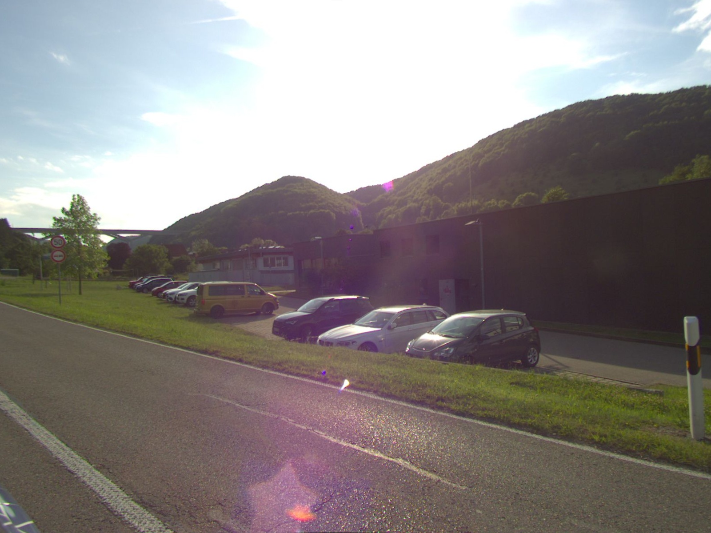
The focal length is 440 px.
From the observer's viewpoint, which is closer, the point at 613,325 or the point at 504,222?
the point at 613,325

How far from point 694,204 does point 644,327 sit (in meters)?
4.92

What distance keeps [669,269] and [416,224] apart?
14.7m

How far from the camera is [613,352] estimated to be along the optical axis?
13.9 metres

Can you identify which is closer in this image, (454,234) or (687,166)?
(454,234)

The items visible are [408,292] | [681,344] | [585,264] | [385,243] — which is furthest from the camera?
[385,243]

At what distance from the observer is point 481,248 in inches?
865

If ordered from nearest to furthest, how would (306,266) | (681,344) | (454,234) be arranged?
(681,344), (454,234), (306,266)

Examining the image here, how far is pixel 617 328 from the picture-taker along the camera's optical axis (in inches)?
756

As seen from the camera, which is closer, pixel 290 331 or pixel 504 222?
pixel 290 331

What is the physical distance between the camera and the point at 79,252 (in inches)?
1413

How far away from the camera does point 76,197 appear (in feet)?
116

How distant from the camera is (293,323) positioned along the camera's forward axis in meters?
16.3

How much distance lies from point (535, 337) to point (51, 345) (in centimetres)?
1136

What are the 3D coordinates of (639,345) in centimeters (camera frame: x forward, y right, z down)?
(1505, 938, 254)

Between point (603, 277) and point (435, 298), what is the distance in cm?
1046

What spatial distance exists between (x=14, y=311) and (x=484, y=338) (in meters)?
16.8

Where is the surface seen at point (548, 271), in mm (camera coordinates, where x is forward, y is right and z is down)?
(21868, 9339, 230)

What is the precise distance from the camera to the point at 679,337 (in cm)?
1591

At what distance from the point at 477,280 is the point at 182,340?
63.9ft

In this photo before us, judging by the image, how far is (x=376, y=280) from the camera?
33.8 m

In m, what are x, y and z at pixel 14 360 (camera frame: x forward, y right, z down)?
(7.03, -5.56, 1.50)

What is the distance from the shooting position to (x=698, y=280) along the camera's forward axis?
16.8 meters
